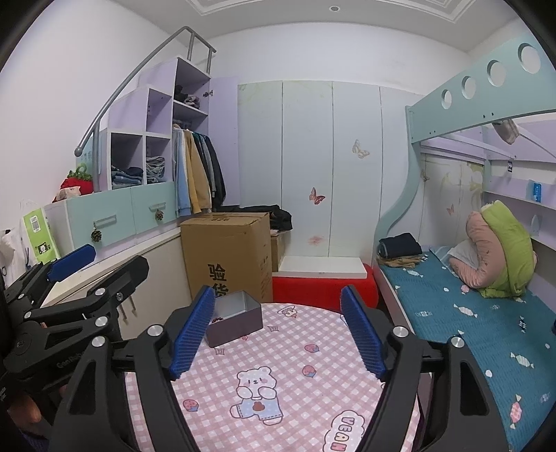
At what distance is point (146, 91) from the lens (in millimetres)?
870

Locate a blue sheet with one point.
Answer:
(469, 313)

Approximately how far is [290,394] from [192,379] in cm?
19.0

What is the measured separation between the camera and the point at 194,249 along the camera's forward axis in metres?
1.136

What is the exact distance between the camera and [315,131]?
156.0cm

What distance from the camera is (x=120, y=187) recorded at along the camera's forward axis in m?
0.828

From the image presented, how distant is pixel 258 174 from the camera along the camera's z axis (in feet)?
5.619

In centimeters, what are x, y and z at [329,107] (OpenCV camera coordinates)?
(40.9, -94.1, 149.3)

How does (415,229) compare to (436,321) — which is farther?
(415,229)

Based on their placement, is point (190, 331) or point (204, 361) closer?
point (190, 331)

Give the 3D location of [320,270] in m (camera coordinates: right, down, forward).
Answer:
(0.306, 0.321, 1.510)

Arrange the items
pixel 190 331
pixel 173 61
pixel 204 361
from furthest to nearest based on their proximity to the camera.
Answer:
pixel 173 61
pixel 204 361
pixel 190 331

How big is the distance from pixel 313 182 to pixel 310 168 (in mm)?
116

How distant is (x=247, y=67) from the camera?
4.953ft

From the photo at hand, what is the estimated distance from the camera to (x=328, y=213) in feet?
5.547

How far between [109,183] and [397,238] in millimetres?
1849

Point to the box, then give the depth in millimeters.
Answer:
[234, 322], 438 millimeters

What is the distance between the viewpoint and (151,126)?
116.6cm

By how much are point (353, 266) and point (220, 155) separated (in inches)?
53.82
